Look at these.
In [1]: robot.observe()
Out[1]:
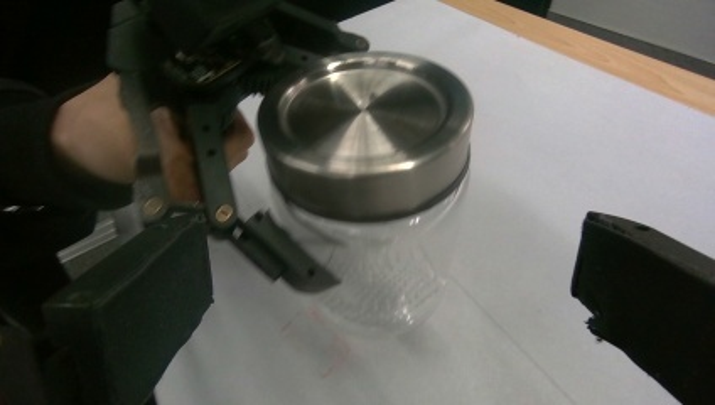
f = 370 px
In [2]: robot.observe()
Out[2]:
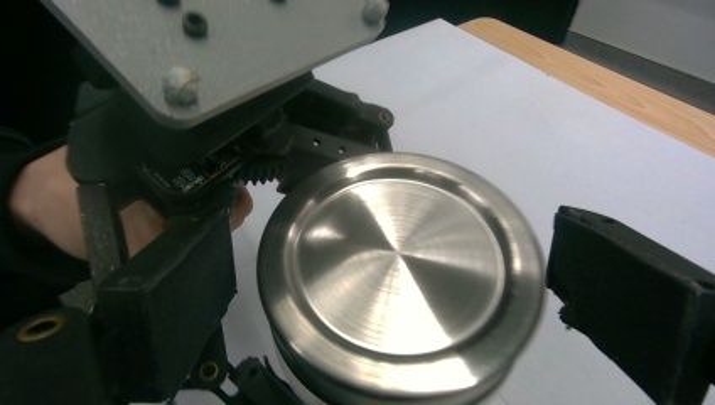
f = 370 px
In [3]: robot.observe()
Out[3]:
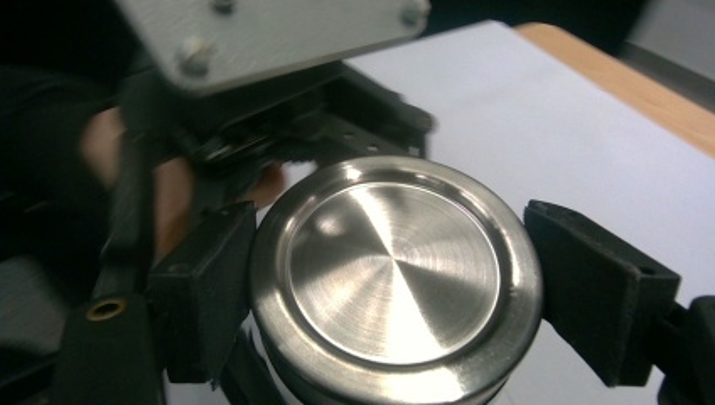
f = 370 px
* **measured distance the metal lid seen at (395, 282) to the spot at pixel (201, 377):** 4 centimeters
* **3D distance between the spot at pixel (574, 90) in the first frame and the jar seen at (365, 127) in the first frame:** 36 centimeters
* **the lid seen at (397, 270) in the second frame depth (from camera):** 8 centimeters
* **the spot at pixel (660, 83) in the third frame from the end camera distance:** 40 centimeters
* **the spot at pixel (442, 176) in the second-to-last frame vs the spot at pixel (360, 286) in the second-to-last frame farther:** the spot at pixel (442, 176) in the second-to-last frame
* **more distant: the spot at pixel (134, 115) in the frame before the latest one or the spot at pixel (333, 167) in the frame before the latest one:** the spot at pixel (333, 167) in the frame before the latest one
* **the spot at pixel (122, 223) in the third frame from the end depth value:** 32 centimeters
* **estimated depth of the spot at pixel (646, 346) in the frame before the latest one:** 7 centimeters
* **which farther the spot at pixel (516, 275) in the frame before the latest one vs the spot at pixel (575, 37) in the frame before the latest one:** the spot at pixel (575, 37) in the frame before the latest one
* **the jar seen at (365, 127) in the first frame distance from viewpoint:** 12 centimeters
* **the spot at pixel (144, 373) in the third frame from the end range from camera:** 6 centimeters
